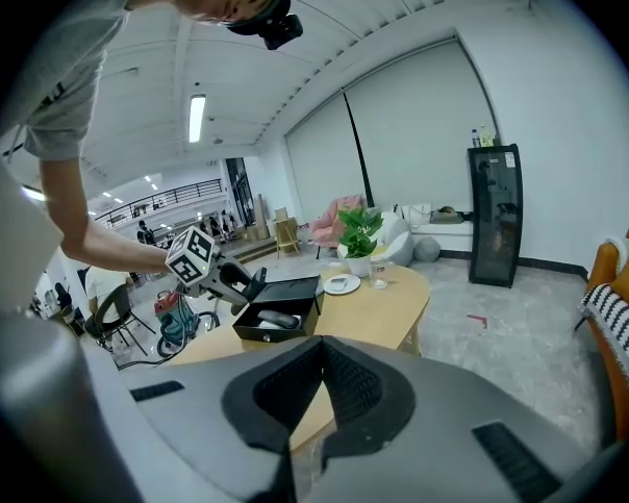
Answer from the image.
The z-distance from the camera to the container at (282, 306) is 0.50 m.
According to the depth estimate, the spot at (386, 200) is 2.04 m from the camera.
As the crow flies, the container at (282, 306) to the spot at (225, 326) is 0.25 m.
